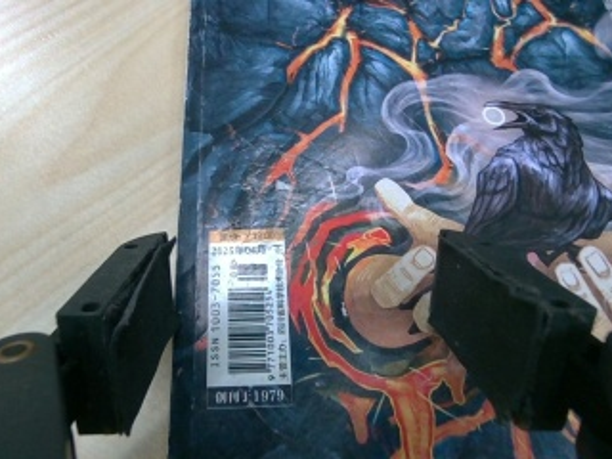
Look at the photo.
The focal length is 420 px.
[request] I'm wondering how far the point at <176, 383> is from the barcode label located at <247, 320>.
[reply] 2.0 cm
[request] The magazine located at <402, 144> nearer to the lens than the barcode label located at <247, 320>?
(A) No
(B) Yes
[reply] (A) No
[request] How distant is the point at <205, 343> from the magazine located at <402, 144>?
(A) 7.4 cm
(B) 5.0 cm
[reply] (A) 7.4 cm
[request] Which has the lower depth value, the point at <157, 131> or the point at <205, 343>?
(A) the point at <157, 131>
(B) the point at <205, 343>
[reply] (B) the point at <205, 343>
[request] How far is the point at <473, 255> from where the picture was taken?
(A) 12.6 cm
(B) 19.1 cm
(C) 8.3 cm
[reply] (C) 8.3 cm
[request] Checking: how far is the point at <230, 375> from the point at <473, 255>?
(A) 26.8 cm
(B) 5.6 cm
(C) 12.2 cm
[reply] (B) 5.6 cm
